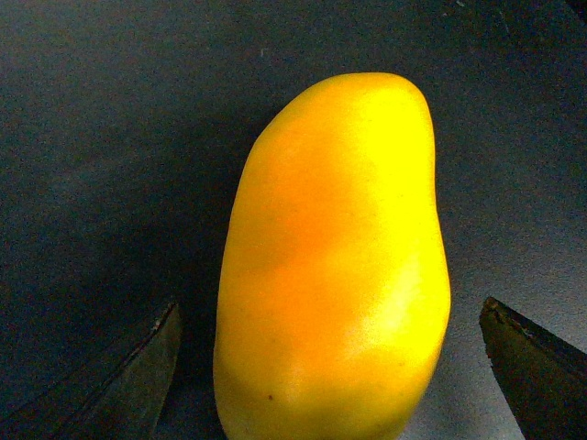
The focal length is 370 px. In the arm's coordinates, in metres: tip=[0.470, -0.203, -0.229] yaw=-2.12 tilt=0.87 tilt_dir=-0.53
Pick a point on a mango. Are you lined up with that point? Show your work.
Mango: pixel (335, 291)
Spot straight below the gripper: (322, 306)
Gap right in the picture ≈ 0.001 m
Gap up in the picture ≈ 0.001 m
Picture right, in the arm's axes = (cos(yaw), sin(yaw)) = (cos(-2.12), sin(-2.12)) = (-0.522, -0.853)
Picture up, in the arm's axes = (-sin(yaw), cos(yaw)) = (0.853, -0.522)
Move = gap right × picture right + gap up × picture up = 0.001 × (-0.522, -0.853) + 0.001 × (0.853, -0.522) = (0.000, -0.001) m
New position = tip + move = (0.470, -0.203) + (0.000, -0.001) = (0.470, -0.204) m
Distance to move = √(0.000² + (-0.001)²) = 0.001 m
Lined up (within 0.02 m)? 0.001 < 0.02, so yes
